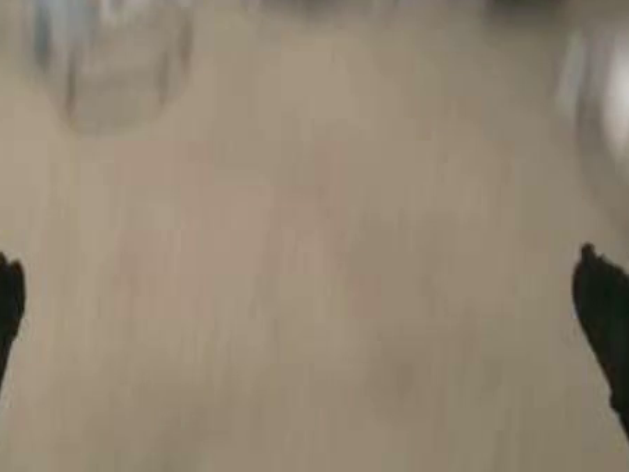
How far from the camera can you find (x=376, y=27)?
1.51 m

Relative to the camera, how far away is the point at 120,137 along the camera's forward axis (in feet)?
3.82

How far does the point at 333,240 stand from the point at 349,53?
1.767 ft

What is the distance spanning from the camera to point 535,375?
2.561 ft

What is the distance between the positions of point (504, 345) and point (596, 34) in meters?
0.84

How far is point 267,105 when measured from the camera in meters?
1.25

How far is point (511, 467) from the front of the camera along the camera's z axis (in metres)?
0.69

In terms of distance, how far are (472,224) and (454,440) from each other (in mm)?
333

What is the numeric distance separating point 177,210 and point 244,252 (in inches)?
5.38

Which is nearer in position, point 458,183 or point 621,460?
point 621,460

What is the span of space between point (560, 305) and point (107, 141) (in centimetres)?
74.4

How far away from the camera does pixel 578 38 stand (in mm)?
1457

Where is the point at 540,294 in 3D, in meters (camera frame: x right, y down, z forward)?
(0.284, 0.056, 0.885)

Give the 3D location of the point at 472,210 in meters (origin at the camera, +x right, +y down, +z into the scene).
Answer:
(0.228, -0.027, 1.015)

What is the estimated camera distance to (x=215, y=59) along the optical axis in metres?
1.39

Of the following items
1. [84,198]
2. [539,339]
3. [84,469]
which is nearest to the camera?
[84,469]

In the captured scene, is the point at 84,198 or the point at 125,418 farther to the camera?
the point at 84,198

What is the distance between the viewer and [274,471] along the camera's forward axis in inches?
26.57

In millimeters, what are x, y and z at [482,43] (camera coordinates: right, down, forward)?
(340, -293, 1440)

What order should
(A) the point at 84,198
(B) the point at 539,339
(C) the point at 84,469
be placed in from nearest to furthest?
(C) the point at 84,469 < (B) the point at 539,339 < (A) the point at 84,198

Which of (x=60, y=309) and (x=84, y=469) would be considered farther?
(x=60, y=309)

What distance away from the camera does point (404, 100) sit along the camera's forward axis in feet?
4.14

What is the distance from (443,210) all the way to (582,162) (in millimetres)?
257
